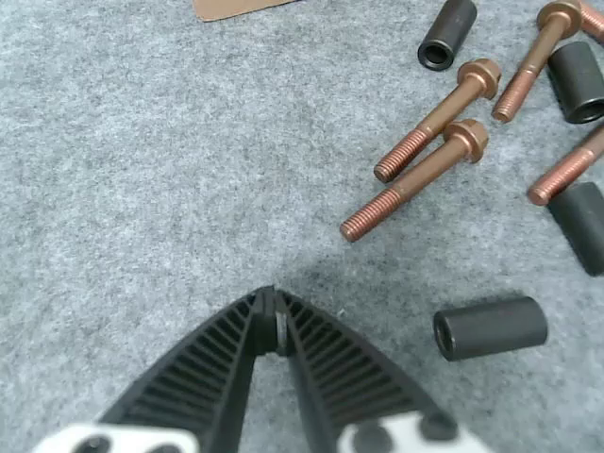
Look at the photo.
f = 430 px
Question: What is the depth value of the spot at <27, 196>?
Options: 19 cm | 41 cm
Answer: 19 cm

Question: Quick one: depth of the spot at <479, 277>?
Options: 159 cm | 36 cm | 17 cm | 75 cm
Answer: 17 cm

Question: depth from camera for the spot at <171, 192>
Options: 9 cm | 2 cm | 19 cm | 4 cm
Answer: 19 cm

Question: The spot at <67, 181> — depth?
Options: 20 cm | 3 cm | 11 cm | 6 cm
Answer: 20 cm

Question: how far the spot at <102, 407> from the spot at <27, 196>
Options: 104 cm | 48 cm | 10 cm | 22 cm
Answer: 10 cm

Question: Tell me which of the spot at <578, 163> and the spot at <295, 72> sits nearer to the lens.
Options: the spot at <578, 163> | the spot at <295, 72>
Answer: the spot at <578, 163>

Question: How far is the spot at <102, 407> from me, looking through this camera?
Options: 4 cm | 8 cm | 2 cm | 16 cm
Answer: 16 cm

